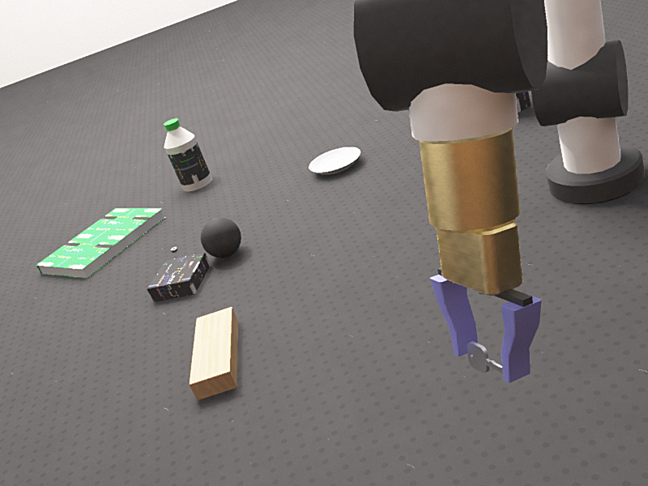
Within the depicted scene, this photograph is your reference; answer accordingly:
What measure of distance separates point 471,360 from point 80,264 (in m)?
0.927

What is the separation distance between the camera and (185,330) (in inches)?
42.02

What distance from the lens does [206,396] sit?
35.67 inches

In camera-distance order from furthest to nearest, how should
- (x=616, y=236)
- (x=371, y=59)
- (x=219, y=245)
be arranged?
(x=219, y=245)
(x=616, y=236)
(x=371, y=59)

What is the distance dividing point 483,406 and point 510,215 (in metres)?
0.281

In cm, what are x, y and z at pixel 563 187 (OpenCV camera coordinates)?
(33.0, -7.7, 102.6)

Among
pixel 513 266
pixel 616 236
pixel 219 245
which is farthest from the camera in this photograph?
pixel 219 245

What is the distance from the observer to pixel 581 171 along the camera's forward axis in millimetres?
1025

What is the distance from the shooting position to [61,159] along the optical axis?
2148 mm

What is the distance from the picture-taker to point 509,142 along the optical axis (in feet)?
1.723

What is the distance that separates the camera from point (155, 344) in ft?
3.471

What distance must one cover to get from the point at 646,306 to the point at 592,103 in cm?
29.4

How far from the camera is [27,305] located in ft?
4.322

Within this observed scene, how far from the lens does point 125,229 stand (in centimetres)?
143.5

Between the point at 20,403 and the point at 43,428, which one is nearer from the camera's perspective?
the point at 43,428

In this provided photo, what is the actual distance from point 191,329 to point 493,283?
61.7 cm

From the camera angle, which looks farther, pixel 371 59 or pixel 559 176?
pixel 559 176

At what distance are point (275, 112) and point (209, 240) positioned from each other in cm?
76.3

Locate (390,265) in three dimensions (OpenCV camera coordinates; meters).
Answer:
(0.093, 0.031, 1.045)

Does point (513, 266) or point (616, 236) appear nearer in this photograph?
point (513, 266)

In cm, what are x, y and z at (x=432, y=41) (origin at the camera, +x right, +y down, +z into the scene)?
(7.0, -13.0, 48.1)

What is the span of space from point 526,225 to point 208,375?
0.473 metres

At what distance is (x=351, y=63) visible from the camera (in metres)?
2.066
